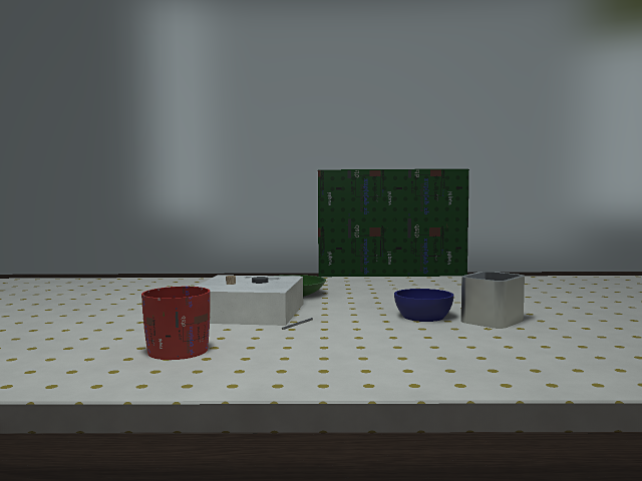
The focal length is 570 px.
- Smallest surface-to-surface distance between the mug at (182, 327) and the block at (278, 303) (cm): 7 cm
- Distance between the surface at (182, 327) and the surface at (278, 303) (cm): 18 cm
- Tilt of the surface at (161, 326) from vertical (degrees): 3°
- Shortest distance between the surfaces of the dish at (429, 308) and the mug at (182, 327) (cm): 27 cm
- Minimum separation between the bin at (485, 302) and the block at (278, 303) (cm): 24 cm
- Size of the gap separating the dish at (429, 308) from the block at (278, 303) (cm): 15 cm
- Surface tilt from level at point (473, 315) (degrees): 90°
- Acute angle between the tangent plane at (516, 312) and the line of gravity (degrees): 0°
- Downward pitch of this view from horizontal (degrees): 5°
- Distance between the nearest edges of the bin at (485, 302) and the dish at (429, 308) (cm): 1 cm
